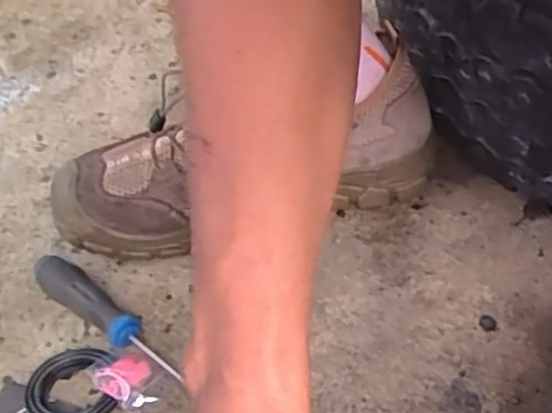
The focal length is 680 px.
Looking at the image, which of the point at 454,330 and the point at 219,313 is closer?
the point at 219,313

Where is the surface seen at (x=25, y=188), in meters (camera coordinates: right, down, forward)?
(-0.206, -0.013, 0.590)

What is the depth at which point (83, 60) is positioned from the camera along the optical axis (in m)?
0.713

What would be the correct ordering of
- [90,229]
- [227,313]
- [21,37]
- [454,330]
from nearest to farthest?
1. [227,313]
2. [454,330]
3. [90,229]
4. [21,37]

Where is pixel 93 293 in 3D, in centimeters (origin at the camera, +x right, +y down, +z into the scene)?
(-12.2, 6.0, 46.9)

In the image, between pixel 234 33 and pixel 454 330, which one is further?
pixel 454 330

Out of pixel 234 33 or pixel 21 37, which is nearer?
pixel 234 33

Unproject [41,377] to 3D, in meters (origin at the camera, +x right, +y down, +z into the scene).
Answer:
(-0.148, 0.110, 0.438)

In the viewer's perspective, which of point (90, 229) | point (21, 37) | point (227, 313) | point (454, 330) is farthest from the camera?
point (21, 37)

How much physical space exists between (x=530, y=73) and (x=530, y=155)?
5.8 cm

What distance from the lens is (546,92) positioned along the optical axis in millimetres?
402

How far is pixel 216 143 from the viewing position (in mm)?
301

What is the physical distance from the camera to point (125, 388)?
16.85 inches

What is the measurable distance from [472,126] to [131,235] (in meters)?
0.253

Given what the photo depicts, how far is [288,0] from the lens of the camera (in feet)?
0.986

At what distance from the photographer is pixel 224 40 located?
297 millimetres

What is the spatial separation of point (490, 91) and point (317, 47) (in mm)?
178

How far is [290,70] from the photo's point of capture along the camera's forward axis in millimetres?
300

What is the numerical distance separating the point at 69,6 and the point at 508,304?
1.931ft

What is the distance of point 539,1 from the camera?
1.272 feet

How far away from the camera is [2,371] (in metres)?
0.461

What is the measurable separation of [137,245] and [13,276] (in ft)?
0.327

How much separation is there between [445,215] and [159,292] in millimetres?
218
